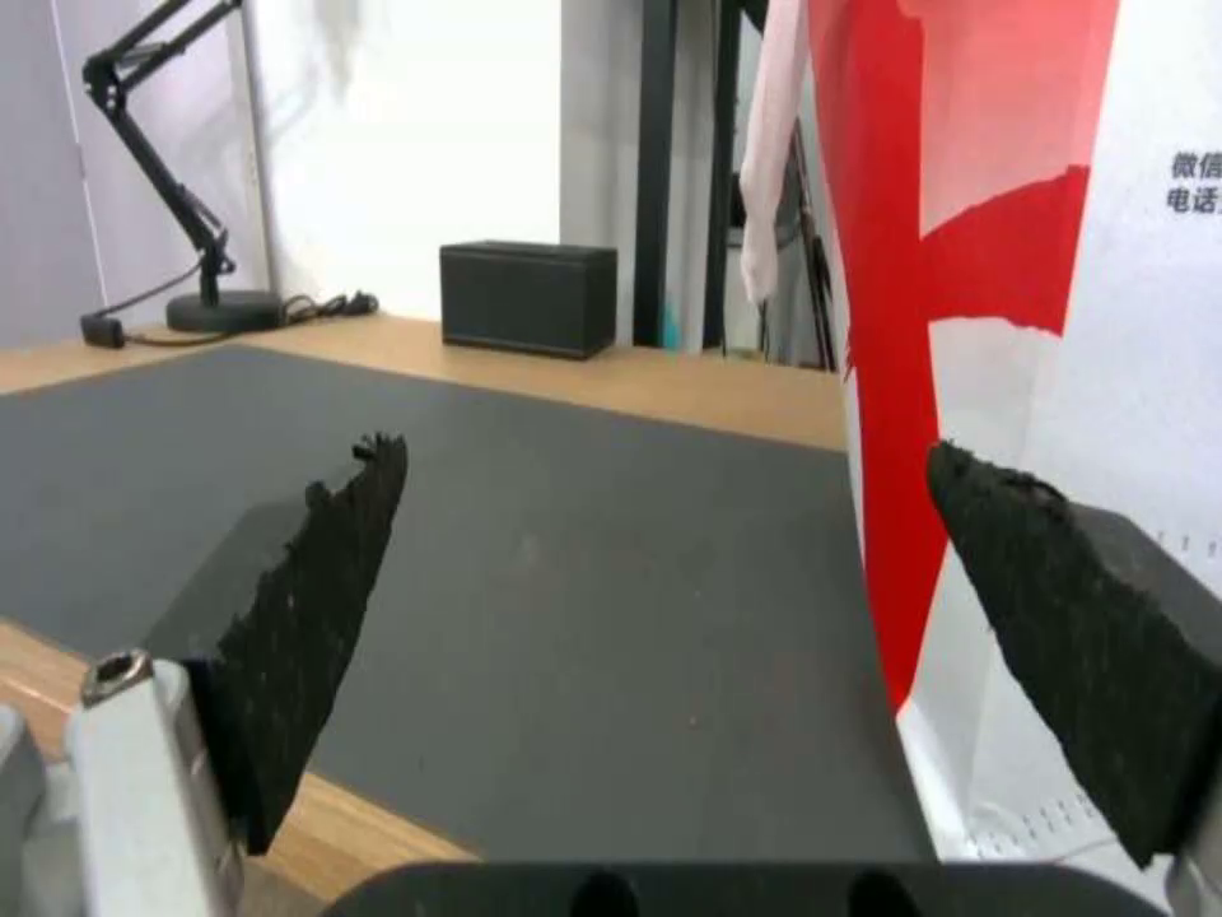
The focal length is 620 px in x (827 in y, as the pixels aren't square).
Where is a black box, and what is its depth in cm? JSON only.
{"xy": [530, 298], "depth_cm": 76.3}
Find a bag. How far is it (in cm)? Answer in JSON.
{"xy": [1020, 254], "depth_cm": 17.0}
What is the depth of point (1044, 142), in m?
0.163
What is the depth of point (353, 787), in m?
0.234
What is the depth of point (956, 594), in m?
0.192
